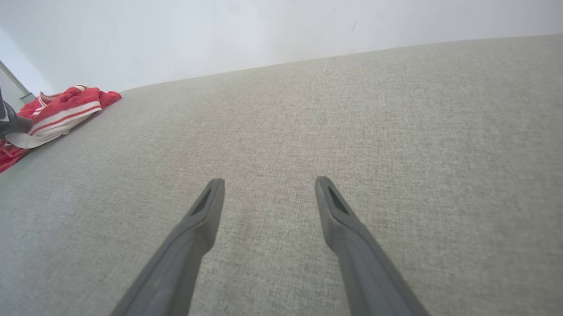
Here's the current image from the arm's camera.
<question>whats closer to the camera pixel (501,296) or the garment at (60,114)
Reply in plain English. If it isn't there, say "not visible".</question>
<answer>Pixel (501,296) is nearer.</answer>
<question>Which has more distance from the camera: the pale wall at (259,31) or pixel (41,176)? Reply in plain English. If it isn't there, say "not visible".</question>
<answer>Looks like the pale wall at (259,31).</answer>
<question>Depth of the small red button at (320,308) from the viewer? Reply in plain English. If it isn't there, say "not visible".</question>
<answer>not visible</answer>
